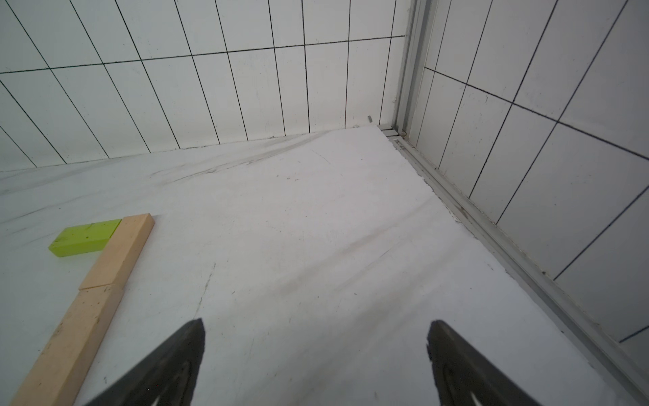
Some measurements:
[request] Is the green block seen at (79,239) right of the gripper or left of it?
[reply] left
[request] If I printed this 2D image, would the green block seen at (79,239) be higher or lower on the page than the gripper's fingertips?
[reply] higher
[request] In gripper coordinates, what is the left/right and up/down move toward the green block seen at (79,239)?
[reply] left 24.9 centimetres, down 5.1 centimetres
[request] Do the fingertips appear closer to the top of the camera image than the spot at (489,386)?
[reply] yes
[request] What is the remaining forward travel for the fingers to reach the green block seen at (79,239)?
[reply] roughly 13.3 centimetres
